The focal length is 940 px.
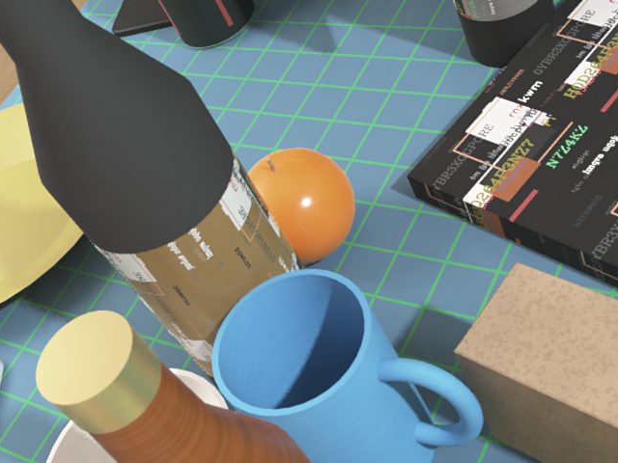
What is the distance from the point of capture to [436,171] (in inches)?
21.56

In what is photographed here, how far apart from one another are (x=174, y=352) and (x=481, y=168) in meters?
0.211

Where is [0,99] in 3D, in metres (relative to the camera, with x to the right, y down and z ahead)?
(-0.709, -0.303, 2.170)

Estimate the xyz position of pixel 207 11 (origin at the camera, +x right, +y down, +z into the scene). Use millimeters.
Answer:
(-78, -169, 722)

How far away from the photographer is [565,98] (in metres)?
0.546

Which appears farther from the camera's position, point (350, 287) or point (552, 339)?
point (350, 287)

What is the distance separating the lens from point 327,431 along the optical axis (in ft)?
1.296

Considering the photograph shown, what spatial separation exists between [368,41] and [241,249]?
0.307 m

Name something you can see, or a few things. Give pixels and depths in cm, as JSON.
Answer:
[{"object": "mug", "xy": [312, 352], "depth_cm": 47.1}, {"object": "box", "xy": [587, 375], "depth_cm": 36.7}]

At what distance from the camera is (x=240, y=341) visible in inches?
17.10

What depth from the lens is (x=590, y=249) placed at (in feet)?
1.559

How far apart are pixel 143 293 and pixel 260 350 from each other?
6.2cm

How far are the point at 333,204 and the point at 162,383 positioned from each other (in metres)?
0.272

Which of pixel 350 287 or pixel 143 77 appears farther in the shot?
pixel 350 287

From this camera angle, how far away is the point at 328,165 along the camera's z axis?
539 mm

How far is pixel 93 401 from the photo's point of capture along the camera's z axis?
25.1cm

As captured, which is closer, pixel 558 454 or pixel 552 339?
pixel 552 339

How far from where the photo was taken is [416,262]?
1.769ft
